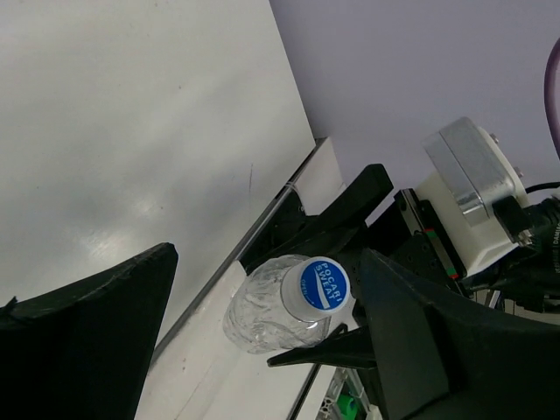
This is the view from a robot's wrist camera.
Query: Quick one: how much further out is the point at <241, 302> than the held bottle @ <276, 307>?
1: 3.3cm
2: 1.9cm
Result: 1: 3.3cm
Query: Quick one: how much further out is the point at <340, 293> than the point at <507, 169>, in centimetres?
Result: 2.5cm
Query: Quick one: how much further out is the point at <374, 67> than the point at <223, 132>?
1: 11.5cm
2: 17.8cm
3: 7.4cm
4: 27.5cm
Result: 1: 11.5cm
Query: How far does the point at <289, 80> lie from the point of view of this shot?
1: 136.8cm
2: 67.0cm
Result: 2: 67.0cm
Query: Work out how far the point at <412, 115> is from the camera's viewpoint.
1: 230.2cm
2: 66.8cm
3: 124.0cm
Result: 2: 66.8cm
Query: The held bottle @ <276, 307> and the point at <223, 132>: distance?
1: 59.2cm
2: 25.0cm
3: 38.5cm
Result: 3: 38.5cm
